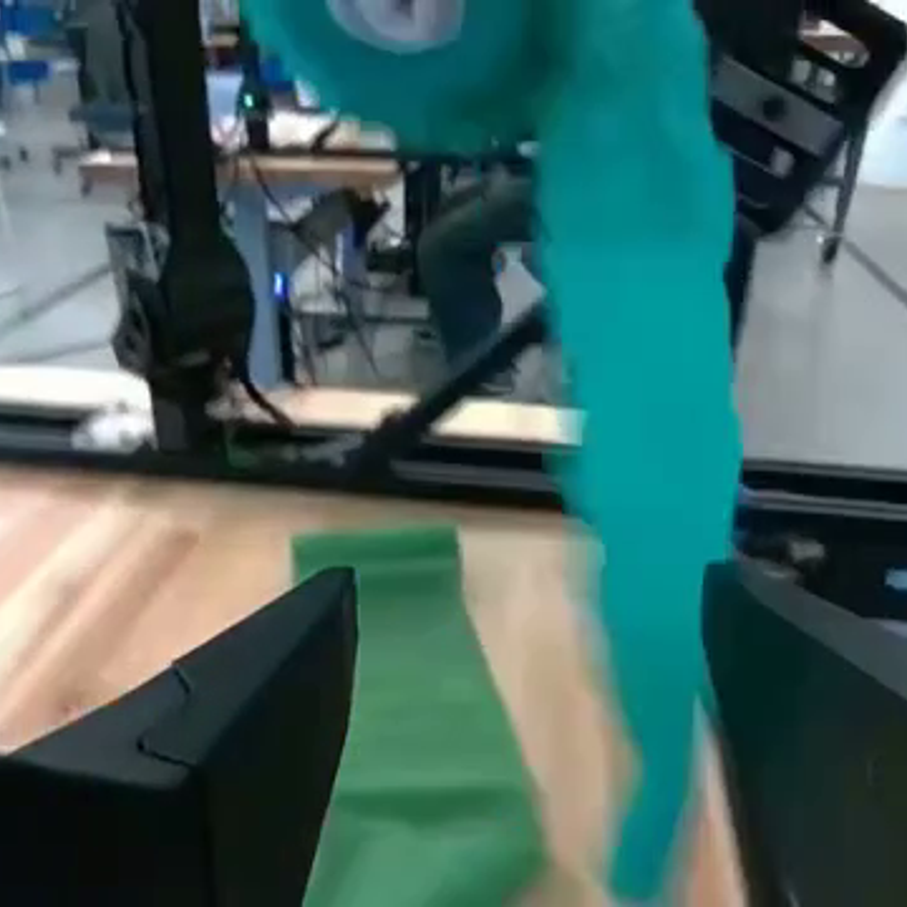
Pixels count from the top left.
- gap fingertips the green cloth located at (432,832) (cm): 28.4
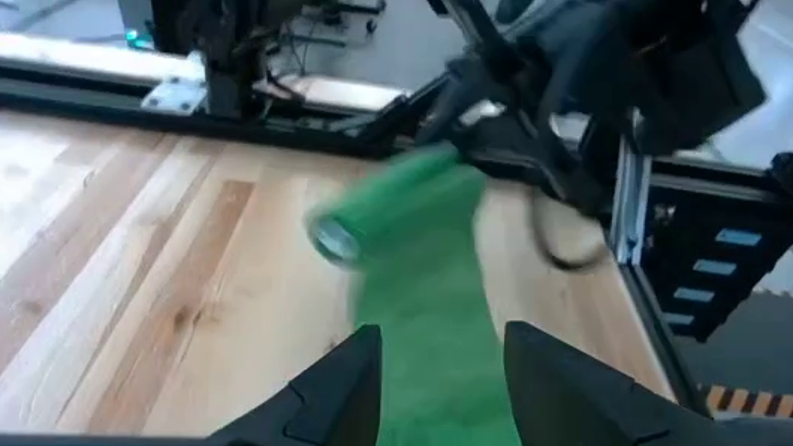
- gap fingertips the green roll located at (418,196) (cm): 19.0
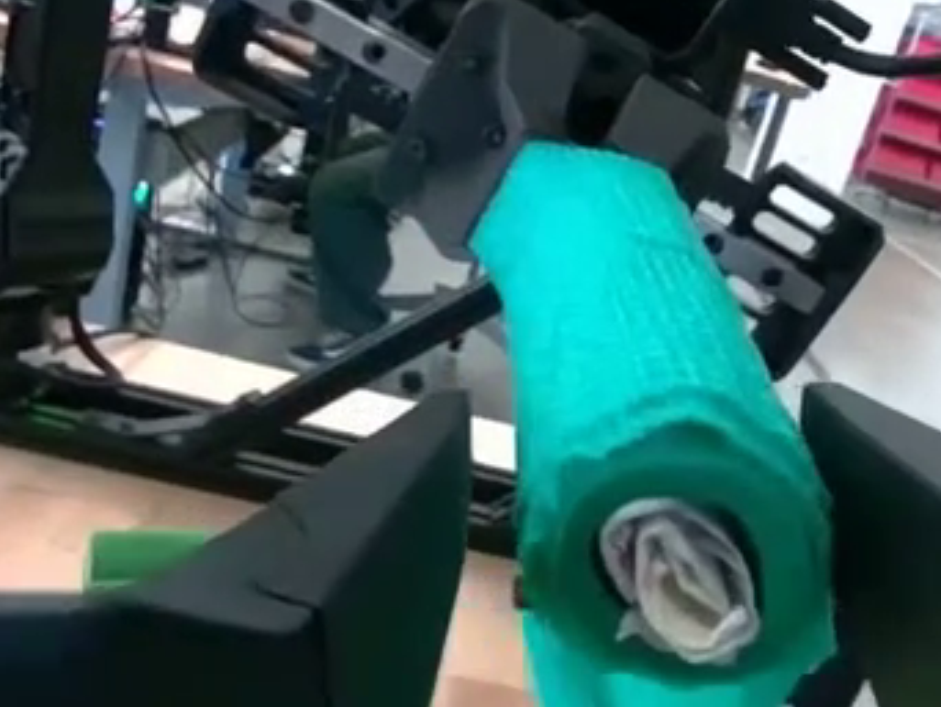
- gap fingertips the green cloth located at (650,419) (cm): 2.4
